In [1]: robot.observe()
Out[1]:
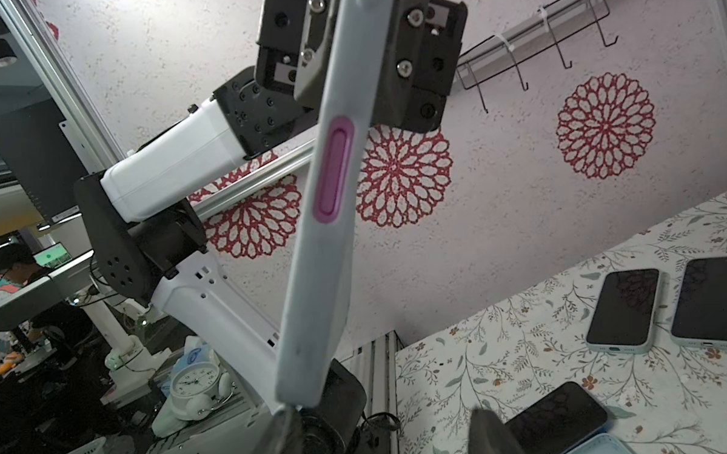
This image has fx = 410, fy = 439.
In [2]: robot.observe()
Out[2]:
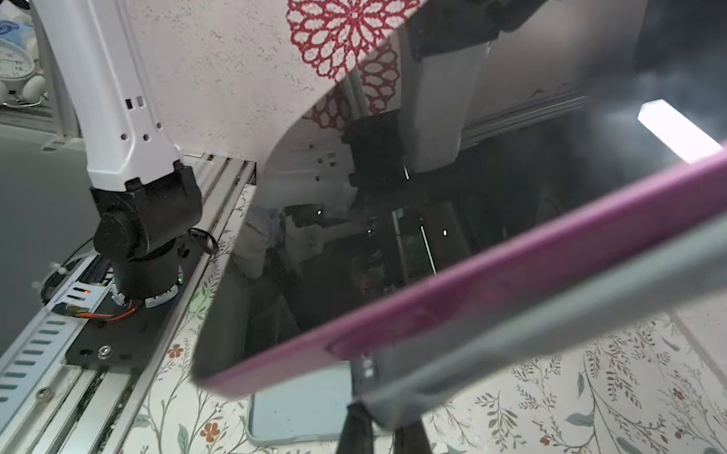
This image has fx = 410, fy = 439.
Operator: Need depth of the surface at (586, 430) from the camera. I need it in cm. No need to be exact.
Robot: 45 cm
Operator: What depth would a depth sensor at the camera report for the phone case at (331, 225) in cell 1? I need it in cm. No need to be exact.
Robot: 9 cm
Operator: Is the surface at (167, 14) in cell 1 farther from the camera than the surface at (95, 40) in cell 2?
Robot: yes
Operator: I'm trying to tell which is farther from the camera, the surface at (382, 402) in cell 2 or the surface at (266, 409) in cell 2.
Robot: the surface at (266, 409) in cell 2
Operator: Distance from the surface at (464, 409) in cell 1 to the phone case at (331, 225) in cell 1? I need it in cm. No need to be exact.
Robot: 52 cm
